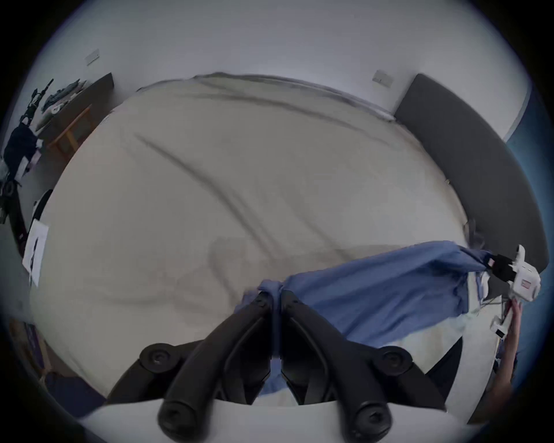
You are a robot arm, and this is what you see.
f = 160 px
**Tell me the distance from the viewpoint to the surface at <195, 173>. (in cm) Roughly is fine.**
32 cm

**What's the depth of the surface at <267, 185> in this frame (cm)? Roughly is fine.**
33 cm

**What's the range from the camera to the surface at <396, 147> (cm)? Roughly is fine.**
58 cm

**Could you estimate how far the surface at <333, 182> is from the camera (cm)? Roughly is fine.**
37 cm

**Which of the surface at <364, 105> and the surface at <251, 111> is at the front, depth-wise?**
the surface at <251, 111>

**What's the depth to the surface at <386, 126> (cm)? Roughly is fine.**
71 cm

